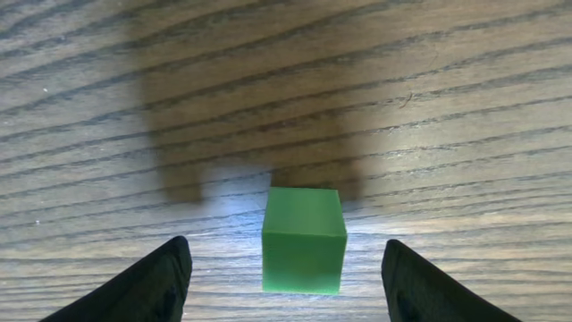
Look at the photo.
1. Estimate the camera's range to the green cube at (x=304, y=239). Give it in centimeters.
about 8.9 centimeters
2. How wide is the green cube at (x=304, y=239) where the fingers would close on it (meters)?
about 0.026 meters
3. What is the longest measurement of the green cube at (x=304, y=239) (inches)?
about 1.4 inches
